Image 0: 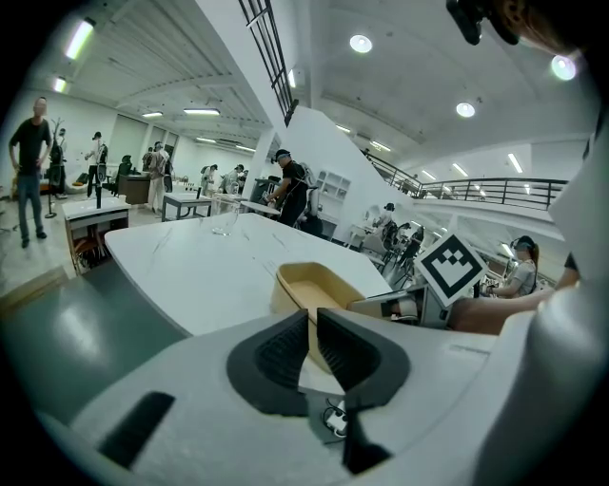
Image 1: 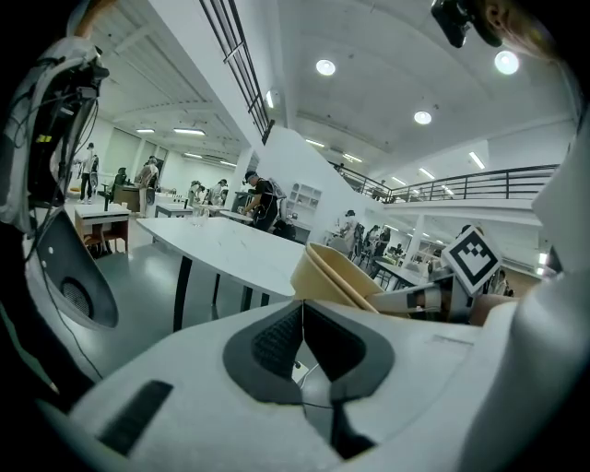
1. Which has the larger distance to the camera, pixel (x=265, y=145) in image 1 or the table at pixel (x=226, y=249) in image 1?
Pixel (x=265, y=145) in image 1
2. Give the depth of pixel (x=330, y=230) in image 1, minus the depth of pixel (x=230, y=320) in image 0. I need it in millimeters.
4432mm
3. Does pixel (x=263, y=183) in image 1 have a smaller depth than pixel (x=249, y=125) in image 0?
Yep
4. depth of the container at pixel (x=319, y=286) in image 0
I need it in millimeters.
Approximately 290mm
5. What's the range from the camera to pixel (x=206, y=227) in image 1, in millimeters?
Approximately 652mm
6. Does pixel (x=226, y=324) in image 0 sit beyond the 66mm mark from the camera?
Yep
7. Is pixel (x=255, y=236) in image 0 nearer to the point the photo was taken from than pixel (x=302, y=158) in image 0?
Yep
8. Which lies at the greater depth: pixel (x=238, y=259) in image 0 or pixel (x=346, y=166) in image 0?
Pixel (x=346, y=166) in image 0
